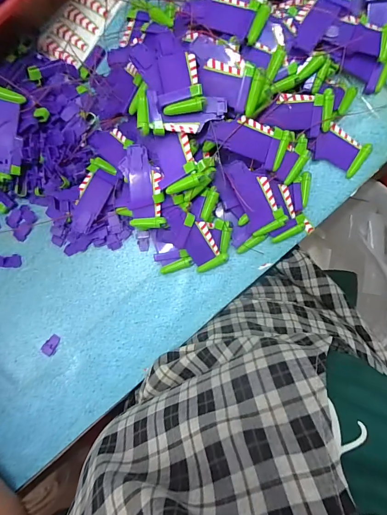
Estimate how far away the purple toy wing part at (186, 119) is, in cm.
30.7
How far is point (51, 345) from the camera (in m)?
0.387
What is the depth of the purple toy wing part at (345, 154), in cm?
36.0
